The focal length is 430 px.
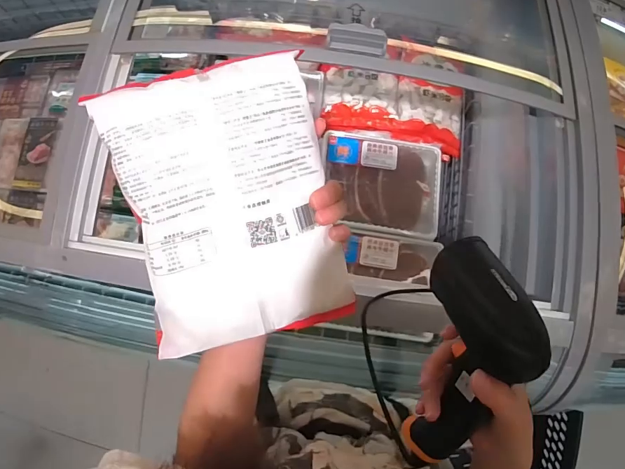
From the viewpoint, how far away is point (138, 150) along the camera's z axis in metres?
0.26

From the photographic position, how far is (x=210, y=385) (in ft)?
1.17

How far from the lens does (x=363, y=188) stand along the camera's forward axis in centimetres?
77.6

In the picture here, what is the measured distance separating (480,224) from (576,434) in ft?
2.02

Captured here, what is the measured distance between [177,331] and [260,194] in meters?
0.12

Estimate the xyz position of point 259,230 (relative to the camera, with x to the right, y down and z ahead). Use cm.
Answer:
(-3.7, -0.3, 29.9)

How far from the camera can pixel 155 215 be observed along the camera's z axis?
27.1cm

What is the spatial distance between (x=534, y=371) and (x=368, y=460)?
0.17 meters

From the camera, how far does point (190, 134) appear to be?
0.884ft

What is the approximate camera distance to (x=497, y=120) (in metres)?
0.75

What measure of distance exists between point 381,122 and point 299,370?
0.55m

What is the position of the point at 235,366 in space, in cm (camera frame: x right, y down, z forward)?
(-6.7, 11.7, 36.4)

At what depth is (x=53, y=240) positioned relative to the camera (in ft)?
1.64

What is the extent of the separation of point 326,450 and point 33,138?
865 mm

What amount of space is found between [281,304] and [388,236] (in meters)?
0.47

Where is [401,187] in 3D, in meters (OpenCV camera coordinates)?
(0.164, -0.085, 0.778)

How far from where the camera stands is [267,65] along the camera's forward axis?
0.29m

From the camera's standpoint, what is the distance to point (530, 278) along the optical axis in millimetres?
587
